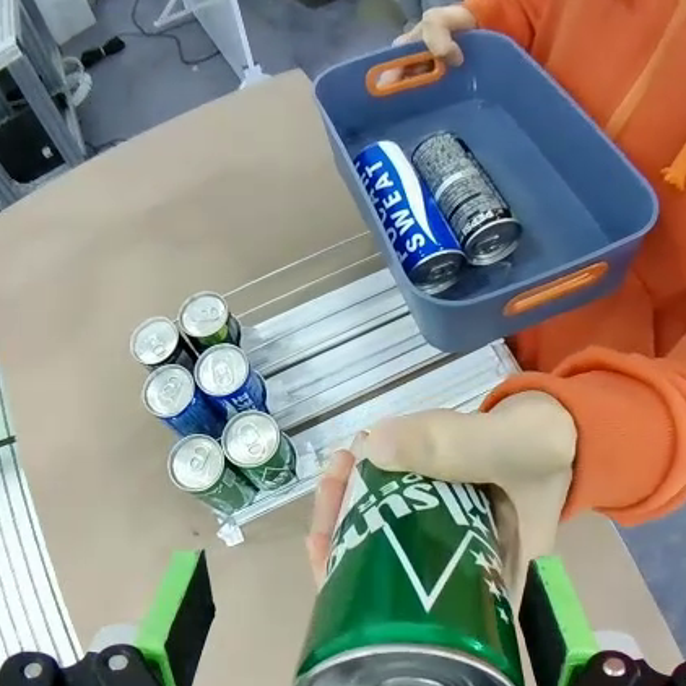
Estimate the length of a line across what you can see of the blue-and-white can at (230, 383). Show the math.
Physical size ≈ 4.8 cm
Edges: (210, 398), (253, 369)
Apparent size = sqrt((253 - 210)^2 + (398 - 369)^2) = 52 px
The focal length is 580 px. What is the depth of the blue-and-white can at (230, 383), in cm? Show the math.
Distance = focal length * physical size / apparent size = 580 * 4.8 / 52 = 53.5 cm
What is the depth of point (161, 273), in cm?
73.7
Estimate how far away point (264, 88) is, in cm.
84.8
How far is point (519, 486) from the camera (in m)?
0.236
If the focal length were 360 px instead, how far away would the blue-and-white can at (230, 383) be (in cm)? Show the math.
Distance = focal length * physical size / apparent size = 360 * 4.8 / 52 = 33.2 cm
